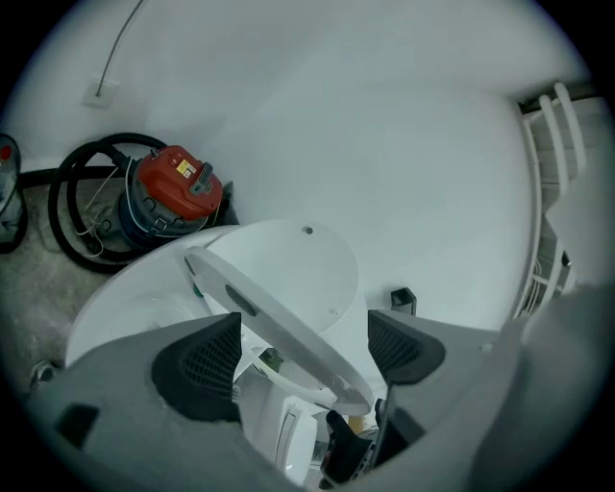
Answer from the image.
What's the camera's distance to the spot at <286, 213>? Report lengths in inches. 26.6 in
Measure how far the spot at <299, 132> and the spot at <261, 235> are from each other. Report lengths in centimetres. 55.3 cm
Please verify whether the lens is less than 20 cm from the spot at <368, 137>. No
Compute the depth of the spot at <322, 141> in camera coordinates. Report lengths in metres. 0.571 m
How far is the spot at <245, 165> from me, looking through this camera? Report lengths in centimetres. 63.7 cm
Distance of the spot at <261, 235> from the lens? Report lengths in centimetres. 32.8 cm
